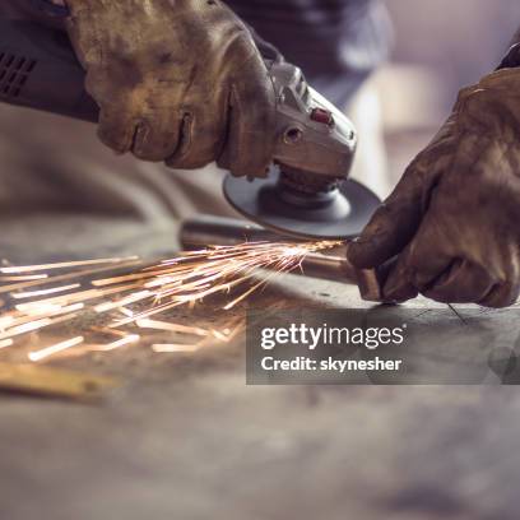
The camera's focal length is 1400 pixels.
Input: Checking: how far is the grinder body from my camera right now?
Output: It's 110.3 cm away.
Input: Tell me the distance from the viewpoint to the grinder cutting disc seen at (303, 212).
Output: Looks like 108.8 cm.
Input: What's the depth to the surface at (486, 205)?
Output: I'd estimate 95.7 cm.
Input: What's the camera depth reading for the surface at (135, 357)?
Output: 95.2 cm, roughly.
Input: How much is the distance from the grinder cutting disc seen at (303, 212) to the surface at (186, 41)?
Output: That's roughly 16.7 cm.
